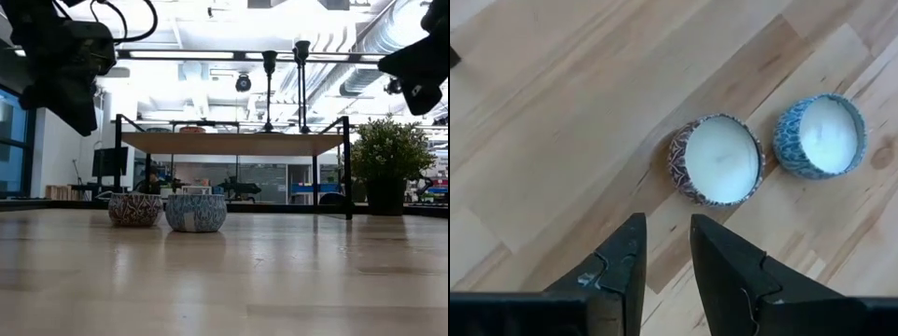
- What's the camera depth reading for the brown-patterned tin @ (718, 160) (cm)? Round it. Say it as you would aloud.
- Twenty centimetres.
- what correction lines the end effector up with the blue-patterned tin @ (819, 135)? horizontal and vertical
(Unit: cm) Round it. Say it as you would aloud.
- Right: twelve centimetres, up: one centimetre.
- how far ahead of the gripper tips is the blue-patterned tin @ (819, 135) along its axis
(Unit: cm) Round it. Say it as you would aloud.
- Thirteen centimetres.
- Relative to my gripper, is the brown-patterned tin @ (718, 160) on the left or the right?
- Right.
